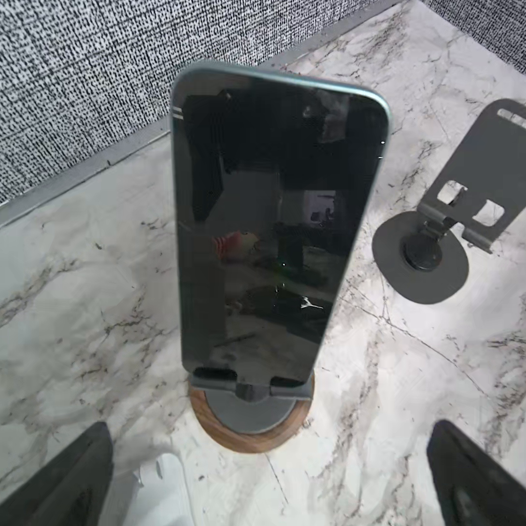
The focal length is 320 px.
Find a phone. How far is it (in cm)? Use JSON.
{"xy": [279, 140], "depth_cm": 10.6}
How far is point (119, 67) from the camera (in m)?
0.308
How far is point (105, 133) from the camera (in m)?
0.339
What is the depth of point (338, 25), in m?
0.440
